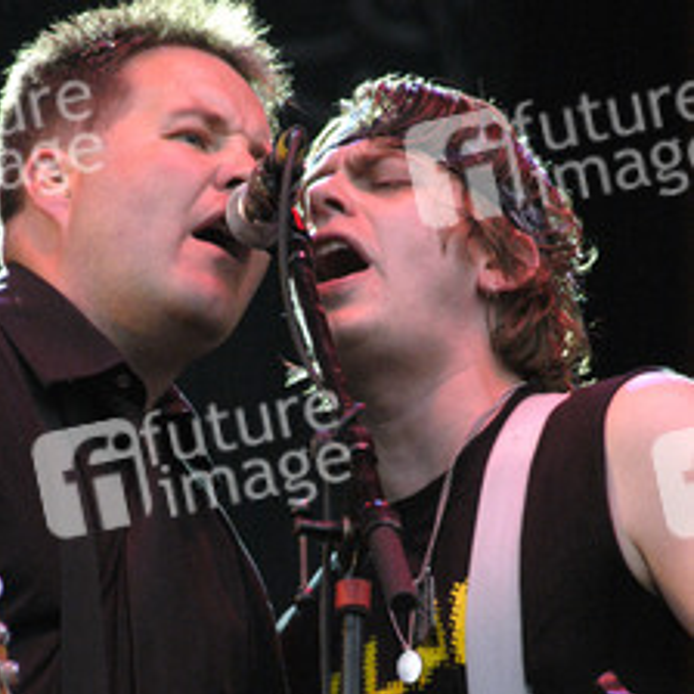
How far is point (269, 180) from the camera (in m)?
5.86
